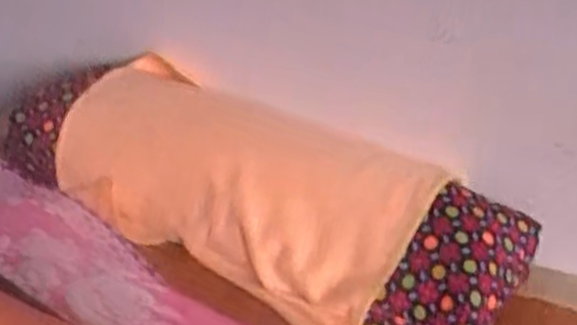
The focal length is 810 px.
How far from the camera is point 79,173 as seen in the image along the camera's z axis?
24.89 inches

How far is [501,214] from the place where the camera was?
0.553 meters

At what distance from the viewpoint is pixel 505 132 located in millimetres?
560

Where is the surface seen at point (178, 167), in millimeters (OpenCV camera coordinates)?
(-84, 3, 611)

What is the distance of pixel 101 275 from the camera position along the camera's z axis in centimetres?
48.5

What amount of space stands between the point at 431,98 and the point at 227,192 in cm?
15.8

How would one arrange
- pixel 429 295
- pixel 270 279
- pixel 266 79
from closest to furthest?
pixel 429 295 < pixel 270 279 < pixel 266 79

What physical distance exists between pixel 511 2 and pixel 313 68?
0.314 metres

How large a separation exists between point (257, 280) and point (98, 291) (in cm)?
13.5

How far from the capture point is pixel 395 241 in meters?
0.531

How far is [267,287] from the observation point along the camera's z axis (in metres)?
0.567

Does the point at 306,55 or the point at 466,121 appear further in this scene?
the point at 306,55

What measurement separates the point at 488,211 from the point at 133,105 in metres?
0.287

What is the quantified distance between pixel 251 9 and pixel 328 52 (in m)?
0.087

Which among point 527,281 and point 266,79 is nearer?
point 527,281

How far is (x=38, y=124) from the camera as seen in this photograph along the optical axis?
65.3cm

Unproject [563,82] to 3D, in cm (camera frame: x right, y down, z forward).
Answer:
(15.1, -4.4, 44.9)

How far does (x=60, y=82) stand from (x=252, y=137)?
0.182m

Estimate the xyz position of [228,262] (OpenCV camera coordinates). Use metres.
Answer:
(-0.043, 0.072, 0.585)

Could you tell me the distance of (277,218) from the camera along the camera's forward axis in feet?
1.852

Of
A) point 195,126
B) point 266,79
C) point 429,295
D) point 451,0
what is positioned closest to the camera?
point 451,0

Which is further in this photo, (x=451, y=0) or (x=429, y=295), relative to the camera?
(x=429, y=295)

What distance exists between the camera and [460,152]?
0.611m
